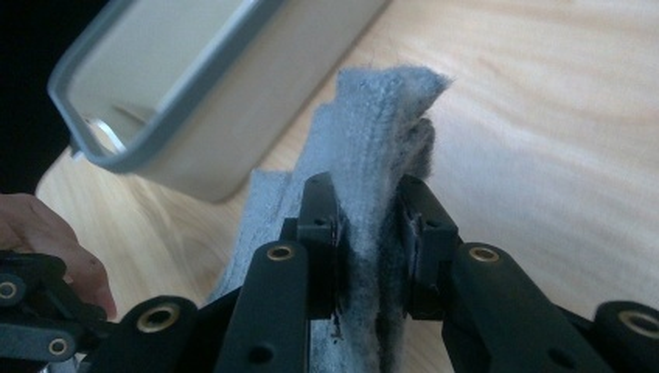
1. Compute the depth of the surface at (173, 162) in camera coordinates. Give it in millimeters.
208 mm
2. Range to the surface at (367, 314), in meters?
0.083 m
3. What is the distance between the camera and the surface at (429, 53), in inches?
9.2 in
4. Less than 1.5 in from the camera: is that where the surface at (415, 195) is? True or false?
false
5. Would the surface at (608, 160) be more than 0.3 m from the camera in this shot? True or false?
false
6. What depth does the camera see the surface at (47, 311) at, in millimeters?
83 mm
